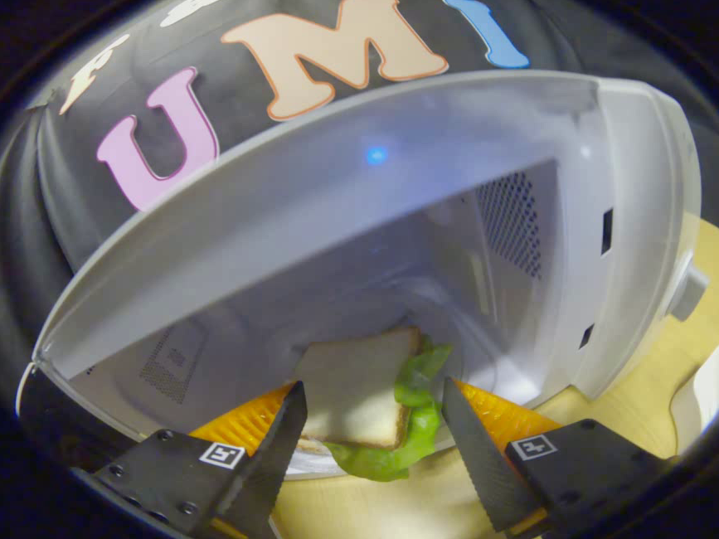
How much distance lies between the sandwich at x=368, y=401 and pixel x=344, y=264, point to point? No need to be exact. Say it as you would aloud.
twenty-five centimetres
Estimate depth: pixel x=220, y=151. No need to be exact. Say it as you would aloud.
thirty-nine centimetres
Checking: how far is pixel x=423, y=446 from pixel x=283, y=451? No need to be exact. Say it as you would aloud.
nine centimetres
